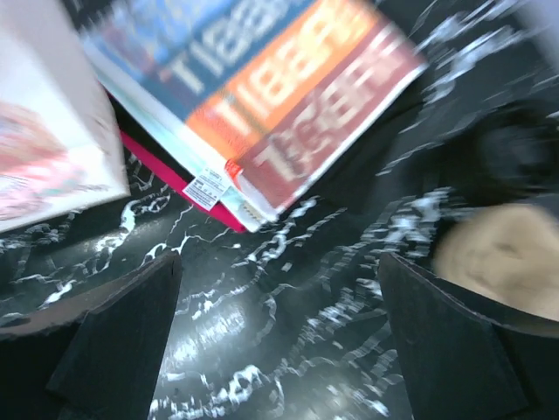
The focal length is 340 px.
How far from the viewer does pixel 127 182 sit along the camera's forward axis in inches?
14.81

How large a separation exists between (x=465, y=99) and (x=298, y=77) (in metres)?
0.206

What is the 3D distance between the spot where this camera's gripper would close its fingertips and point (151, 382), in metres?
0.067

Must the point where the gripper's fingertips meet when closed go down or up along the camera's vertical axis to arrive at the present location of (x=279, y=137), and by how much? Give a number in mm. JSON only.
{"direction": "up", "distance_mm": 94}

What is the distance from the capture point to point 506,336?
65 mm

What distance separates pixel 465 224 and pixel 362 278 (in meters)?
0.121

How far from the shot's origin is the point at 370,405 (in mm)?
375

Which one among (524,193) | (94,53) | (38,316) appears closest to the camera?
(38,316)

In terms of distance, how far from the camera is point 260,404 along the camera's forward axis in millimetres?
370

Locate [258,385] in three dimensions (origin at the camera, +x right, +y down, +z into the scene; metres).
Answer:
(-0.026, 0.187, 0.371)

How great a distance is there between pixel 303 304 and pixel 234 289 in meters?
0.078

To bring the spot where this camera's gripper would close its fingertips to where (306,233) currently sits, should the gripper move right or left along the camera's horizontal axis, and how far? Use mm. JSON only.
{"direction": "right", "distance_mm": 28}

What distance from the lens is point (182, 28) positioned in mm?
335

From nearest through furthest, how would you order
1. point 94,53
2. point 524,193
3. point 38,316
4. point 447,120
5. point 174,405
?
1. point 38,316
2. point 524,193
3. point 94,53
4. point 174,405
5. point 447,120

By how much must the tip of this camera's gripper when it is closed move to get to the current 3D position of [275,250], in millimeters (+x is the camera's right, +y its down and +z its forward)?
(-6, 21, 230)

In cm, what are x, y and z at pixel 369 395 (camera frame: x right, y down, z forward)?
(9.5, 20.0, 37.5)

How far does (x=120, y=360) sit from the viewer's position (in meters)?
0.093

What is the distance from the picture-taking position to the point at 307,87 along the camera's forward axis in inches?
13.67

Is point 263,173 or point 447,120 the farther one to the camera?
point 447,120

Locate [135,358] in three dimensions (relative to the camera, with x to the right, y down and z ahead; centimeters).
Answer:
(-4.5, 4.4, 10.3)

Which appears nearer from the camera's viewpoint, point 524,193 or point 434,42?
point 524,193

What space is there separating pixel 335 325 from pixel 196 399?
0.171 metres

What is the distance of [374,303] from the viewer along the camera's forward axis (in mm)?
381

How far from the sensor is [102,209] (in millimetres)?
373

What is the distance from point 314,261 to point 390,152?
0.498ft

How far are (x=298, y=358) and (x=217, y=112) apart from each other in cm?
27.1

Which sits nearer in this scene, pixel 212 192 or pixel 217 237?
pixel 212 192
